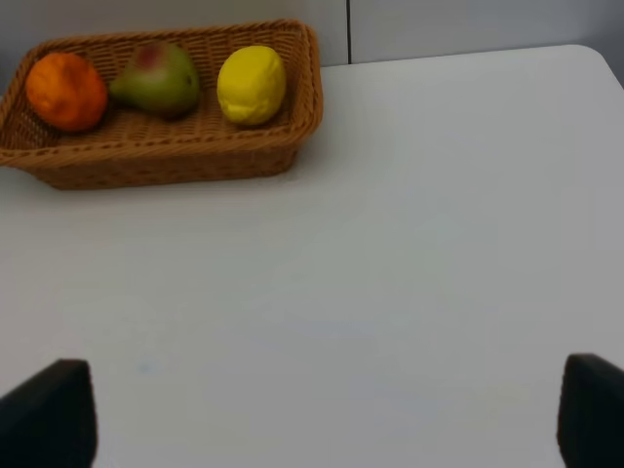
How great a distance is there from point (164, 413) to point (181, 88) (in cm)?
31.2

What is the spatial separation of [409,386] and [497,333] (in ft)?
0.25

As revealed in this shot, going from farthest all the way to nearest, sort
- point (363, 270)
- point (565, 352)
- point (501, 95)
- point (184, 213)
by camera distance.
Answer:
1. point (501, 95)
2. point (184, 213)
3. point (363, 270)
4. point (565, 352)

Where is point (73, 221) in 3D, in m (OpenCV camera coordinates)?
(-0.214, -0.014, 0.534)

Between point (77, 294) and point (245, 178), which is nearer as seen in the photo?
point (77, 294)

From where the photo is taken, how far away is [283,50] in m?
0.62

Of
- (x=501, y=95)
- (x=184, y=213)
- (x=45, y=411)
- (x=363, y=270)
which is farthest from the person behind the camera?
(x=501, y=95)

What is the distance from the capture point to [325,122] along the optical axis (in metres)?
0.60

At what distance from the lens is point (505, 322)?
427mm

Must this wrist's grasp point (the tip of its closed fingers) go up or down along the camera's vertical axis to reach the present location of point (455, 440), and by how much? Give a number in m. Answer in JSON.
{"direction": "down", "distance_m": 0.097}

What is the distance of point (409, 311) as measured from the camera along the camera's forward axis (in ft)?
1.44

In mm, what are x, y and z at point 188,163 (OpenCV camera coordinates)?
(-108, -66, 521)

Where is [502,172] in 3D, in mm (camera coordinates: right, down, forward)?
(173, -59, 533)

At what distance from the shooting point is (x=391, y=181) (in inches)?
21.13

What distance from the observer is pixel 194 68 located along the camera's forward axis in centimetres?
58.9

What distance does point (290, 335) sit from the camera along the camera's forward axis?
43.4 centimetres

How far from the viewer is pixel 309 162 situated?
0.56 m

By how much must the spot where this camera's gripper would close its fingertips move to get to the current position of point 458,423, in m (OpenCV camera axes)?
(0.090, 0.088, 0.260)

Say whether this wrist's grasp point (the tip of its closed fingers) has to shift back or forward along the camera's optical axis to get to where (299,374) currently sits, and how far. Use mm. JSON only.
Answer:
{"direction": "forward", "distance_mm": 292}

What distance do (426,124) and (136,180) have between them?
0.29m

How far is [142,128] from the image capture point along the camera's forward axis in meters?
0.60

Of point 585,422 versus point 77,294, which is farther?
point 77,294

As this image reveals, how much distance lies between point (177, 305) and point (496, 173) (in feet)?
0.99

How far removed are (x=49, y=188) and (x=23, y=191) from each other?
0.02 m

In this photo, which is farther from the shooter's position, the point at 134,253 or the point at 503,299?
the point at 134,253

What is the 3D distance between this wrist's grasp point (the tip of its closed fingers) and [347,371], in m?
0.30

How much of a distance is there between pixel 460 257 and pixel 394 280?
0.06 m
